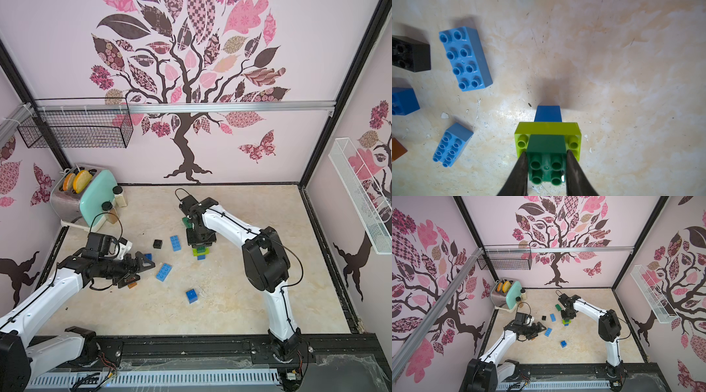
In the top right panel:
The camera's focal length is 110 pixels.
### Determine whether the dark green square brick seen at 547,144 is within 3 cm of the end-effector fingertips. True or false?
true

### Q: Based on the wrist camera image, which vertical direction must the end effector shift to point directly at the oblong lime green brick seen at 547,129? Tell me briefly.
In the picture, up.

